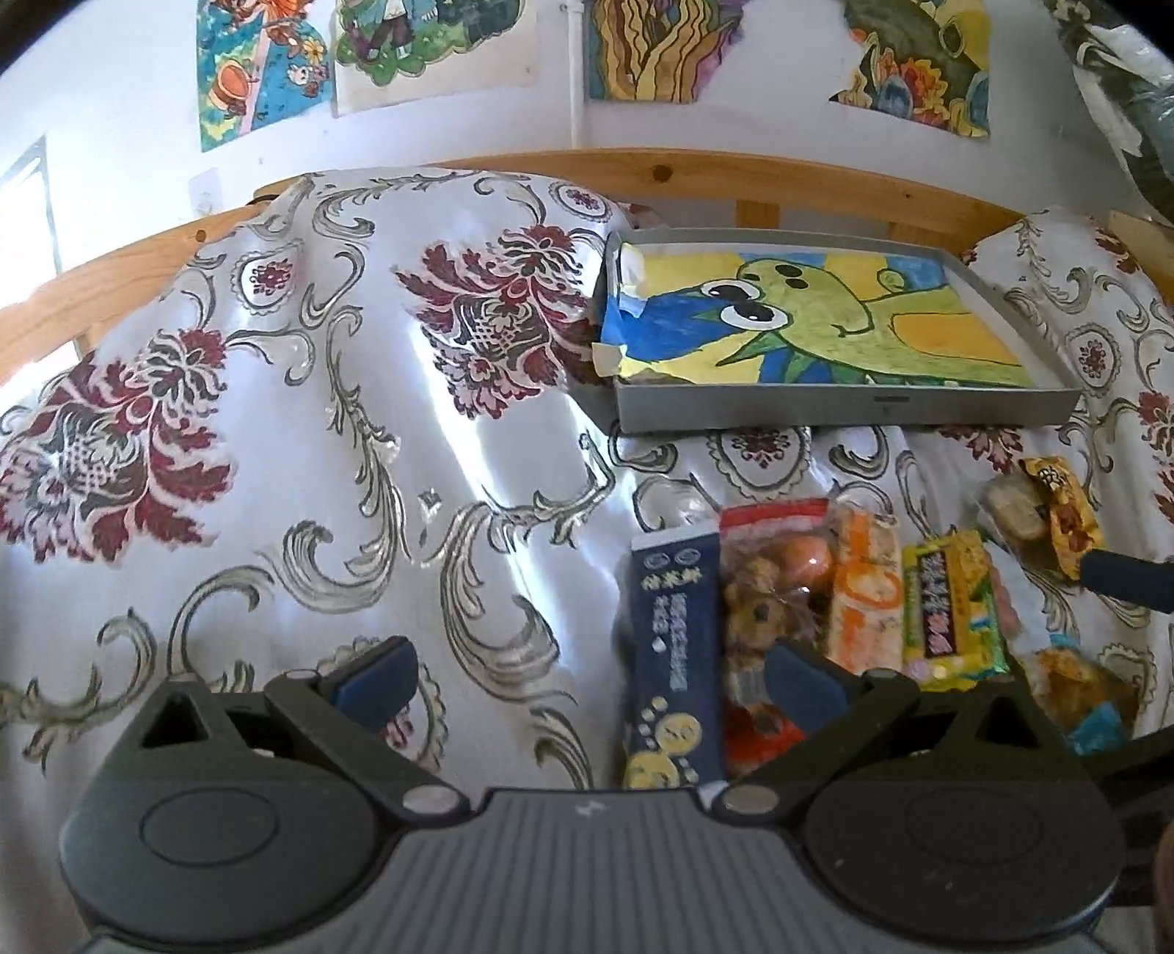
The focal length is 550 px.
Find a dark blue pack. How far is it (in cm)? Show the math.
Position in the image: (672, 652)
Edges: (630, 657), (720, 654)
Size in the image = sqrt((720 - 630)^2 + (657 - 654)^2) = 90 px
Physical size: about 3.7 cm
Depth = focal length * physical size / size in the image = 550 * 3.7 / 90 = 22.6 cm
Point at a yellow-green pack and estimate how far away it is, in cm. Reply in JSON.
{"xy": [946, 609], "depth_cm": 21.5}
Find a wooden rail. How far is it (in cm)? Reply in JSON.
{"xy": [734, 175], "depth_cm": 48.5}
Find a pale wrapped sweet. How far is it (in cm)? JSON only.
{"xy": [1015, 509], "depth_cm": 25.8}
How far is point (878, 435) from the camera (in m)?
0.308
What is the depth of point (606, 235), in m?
0.434
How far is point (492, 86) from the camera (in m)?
0.485
